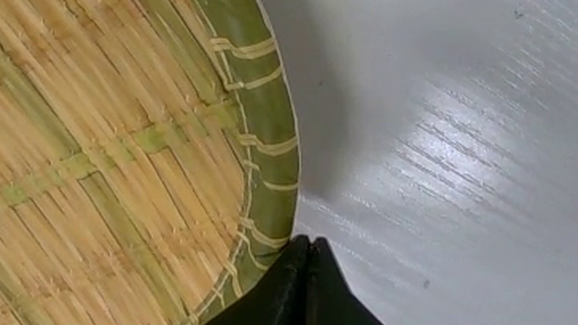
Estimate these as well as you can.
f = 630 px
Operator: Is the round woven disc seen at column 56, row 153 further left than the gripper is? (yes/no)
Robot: yes
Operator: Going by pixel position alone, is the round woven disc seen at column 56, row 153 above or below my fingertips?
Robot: above
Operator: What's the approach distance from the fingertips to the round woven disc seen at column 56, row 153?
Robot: 0.5 in
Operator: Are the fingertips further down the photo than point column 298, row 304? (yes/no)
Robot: no
